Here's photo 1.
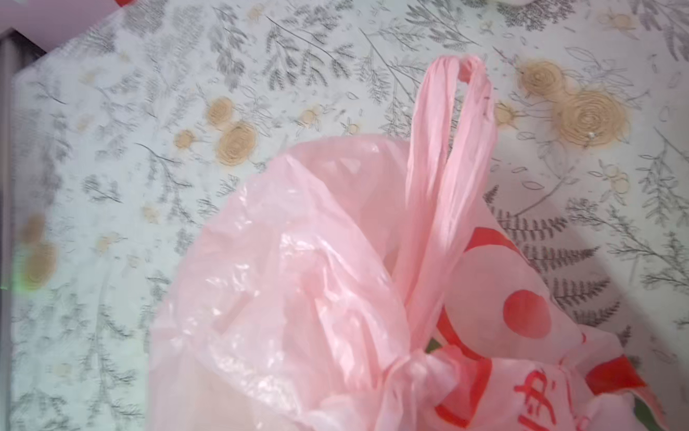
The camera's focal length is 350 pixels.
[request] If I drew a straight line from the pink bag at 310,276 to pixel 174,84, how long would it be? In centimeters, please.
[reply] Roughly 31.7 centimeters in a straight line.
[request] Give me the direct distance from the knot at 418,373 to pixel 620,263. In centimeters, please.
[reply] 17.5 centimeters
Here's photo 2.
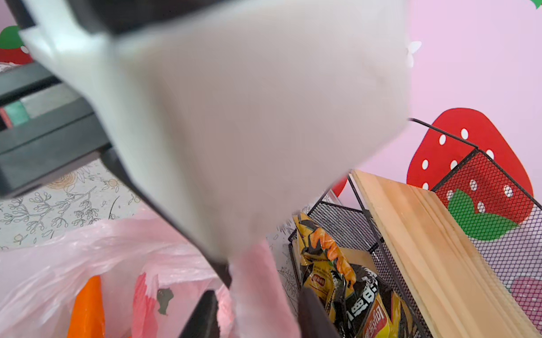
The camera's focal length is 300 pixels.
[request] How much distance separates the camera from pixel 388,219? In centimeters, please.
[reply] It's 34.8 centimeters away.
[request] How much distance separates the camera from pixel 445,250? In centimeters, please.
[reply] Approximately 35.7 centimeters.
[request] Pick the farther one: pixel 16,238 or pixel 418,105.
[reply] That would be pixel 418,105.
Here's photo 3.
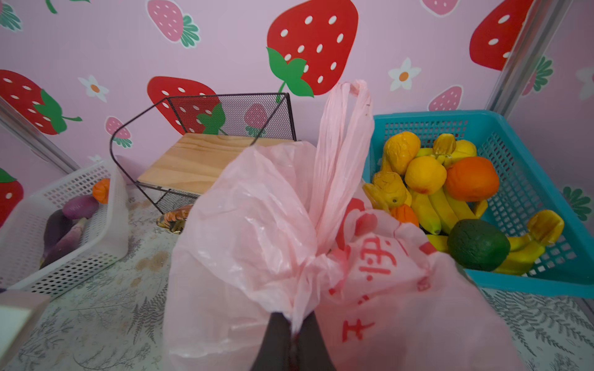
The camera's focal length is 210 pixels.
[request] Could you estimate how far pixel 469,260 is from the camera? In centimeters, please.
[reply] Somewhere near 28.3 centimeters.
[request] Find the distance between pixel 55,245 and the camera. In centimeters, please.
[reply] 51.4 centimeters from the camera.
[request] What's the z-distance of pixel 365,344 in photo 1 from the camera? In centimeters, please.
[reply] About 9.2 centimeters from the camera.
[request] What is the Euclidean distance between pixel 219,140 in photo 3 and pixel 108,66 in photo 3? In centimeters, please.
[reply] The distance is about 31.3 centimeters.
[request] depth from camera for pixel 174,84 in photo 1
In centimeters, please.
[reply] 35.4 centimeters from the camera.
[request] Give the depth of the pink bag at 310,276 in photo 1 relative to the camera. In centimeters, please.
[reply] I'd estimate 11.0 centimeters.
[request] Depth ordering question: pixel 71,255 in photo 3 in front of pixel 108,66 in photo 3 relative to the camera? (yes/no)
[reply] Yes
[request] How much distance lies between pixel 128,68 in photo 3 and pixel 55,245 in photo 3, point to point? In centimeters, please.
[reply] Roughly 44.7 centimeters.
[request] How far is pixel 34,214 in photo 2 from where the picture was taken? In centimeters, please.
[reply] I'd say 34.1 centimeters.
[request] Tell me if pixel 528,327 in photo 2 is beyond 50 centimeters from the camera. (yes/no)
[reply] No
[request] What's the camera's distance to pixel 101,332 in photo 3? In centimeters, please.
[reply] It's about 39.8 centimeters away.
